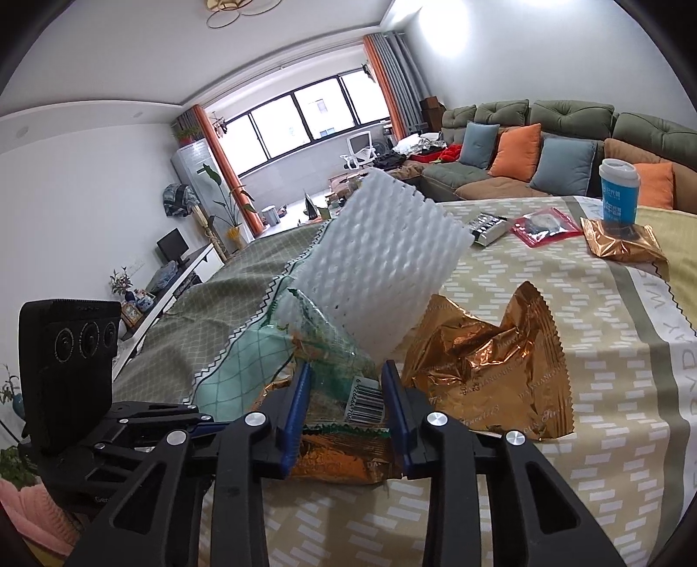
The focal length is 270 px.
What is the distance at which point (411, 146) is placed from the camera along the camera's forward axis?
7.947 ft

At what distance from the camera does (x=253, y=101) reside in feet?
11.801

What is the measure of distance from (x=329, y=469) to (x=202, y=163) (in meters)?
3.687

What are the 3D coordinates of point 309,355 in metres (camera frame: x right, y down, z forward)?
(-0.015, 0.024, 0.117)

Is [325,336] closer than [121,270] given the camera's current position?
Yes

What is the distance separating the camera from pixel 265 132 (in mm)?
4089

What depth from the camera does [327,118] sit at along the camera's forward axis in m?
4.019

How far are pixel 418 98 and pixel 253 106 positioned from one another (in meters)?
2.889

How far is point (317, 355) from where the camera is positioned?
11.6 centimetres

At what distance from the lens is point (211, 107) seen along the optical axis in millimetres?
3035

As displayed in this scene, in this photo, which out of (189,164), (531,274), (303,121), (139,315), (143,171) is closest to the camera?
(531,274)

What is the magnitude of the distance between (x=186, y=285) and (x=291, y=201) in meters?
2.991

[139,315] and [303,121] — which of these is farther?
[303,121]

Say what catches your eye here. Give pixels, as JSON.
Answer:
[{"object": "blue paper cup", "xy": [618, 192]}, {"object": "clear green-printed wrapper", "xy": [330, 349]}]

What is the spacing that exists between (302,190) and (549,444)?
4993mm

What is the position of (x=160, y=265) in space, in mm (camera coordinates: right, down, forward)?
(-1863, -360, 2247)

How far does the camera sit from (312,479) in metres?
0.122

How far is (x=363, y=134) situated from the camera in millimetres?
3527
